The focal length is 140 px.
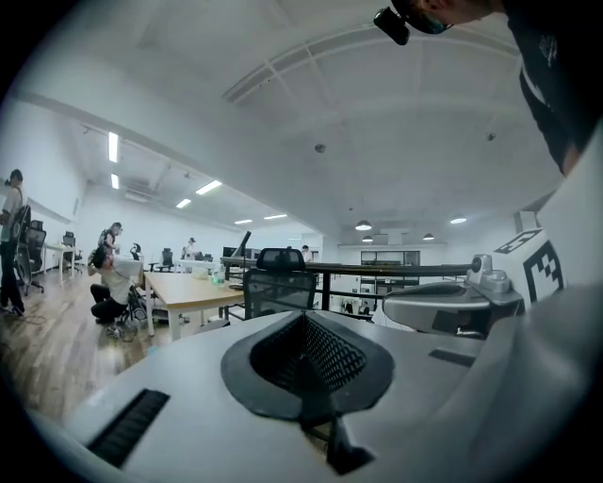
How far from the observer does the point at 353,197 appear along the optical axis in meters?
4.506

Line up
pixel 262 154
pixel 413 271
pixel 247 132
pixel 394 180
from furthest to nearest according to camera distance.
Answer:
1. pixel 394 180
2. pixel 262 154
3. pixel 247 132
4. pixel 413 271

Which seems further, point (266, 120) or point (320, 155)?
point (320, 155)

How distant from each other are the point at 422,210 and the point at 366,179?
301.5 centimetres

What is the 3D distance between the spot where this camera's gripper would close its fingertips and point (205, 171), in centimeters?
221.5

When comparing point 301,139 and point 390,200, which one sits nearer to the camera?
point 301,139

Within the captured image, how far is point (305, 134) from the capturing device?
2456 millimetres

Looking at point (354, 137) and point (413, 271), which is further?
point (354, 137)

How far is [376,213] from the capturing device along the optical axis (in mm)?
5291

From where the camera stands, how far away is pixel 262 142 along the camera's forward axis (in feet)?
7.370

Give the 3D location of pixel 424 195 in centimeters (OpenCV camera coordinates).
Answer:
(398.9, -147.8, 369.6)

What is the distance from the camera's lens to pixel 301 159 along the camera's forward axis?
10.341 ft

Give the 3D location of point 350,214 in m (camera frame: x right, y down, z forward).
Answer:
(1.953, -1.079, 5.609)

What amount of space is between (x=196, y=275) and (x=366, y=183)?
4.361m

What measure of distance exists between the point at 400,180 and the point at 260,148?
3.717 meters

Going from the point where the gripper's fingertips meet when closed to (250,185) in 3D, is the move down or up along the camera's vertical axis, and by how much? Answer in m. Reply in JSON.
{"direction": "up", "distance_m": 0.989}

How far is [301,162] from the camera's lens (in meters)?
3.255

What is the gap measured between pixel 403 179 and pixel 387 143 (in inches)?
55.79

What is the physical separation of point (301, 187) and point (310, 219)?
1.032 m

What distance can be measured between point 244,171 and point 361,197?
12.337ft

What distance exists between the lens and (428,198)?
374.9 centimetres

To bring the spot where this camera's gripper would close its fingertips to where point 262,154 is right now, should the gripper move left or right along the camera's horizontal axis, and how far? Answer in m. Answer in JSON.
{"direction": "left", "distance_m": 0.733}

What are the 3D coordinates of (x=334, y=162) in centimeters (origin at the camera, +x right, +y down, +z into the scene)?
(79.3, -190.2, 316.2)

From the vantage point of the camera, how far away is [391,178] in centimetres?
340.0

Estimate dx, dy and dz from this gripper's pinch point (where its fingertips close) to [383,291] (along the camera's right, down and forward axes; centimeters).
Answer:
(447.6, 275.5, 684.9)

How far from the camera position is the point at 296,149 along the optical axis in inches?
112.10

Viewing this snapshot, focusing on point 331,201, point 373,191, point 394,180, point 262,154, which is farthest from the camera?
point 331,201
